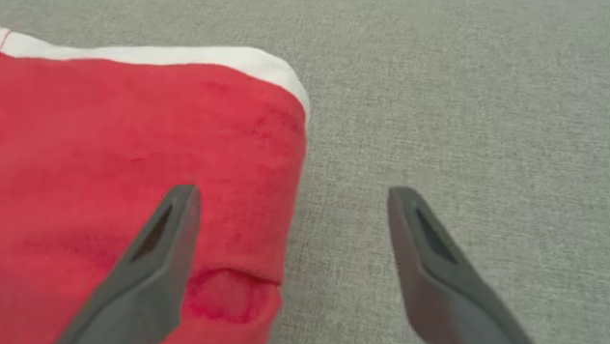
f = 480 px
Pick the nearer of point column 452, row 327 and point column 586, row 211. Point column 452, row 327, by the look of it.
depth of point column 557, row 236 It's roughly 0.19 meters from the lens.
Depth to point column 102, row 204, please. Roughly 0.13 meters.
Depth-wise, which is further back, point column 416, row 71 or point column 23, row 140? Probably point column 416, row 71.
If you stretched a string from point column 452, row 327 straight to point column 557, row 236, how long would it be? My estimate is 0.14 meters.
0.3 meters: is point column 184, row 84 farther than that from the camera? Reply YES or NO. NO
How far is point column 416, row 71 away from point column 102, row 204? 0.19 meters or so.
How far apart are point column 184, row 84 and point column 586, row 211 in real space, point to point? My estimate is 0.17 meters.
